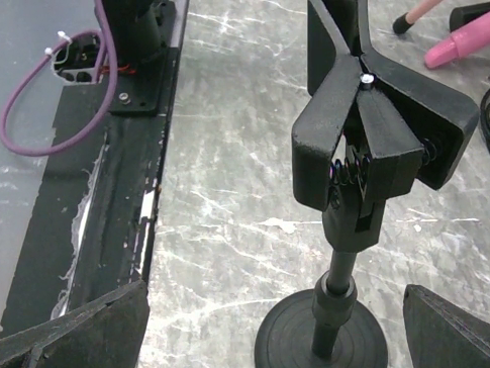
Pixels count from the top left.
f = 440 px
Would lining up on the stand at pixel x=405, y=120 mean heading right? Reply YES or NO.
YES

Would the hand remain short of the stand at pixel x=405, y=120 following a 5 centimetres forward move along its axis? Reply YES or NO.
NO

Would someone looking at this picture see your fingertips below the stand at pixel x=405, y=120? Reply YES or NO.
YES

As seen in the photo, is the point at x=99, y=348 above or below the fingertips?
below

